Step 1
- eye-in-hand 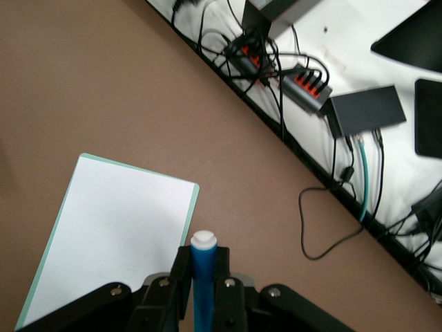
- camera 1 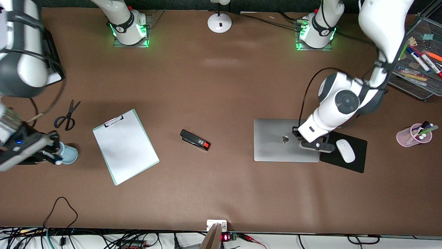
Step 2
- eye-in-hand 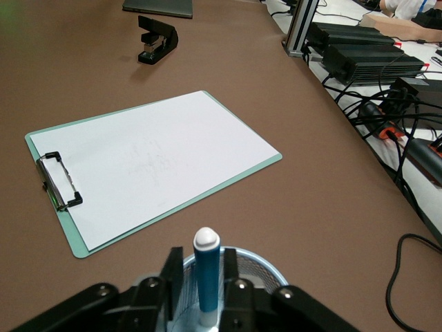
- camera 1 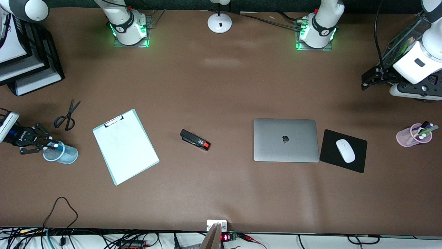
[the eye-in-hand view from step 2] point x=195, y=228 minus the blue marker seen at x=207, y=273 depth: 15.5 cm
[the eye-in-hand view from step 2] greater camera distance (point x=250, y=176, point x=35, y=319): point x=250, y=176
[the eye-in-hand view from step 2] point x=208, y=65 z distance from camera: 61.6 cm
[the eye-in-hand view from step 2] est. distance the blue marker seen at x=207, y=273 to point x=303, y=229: 20.8 cm
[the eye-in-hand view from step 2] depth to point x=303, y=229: 33.0 cm
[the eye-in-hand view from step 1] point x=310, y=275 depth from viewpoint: 48.5 cm
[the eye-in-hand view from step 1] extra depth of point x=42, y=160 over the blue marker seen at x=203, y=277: 31.9 cm
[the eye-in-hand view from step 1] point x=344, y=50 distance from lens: 58.0 cm
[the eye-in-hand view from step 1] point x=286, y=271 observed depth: 48.2 cm
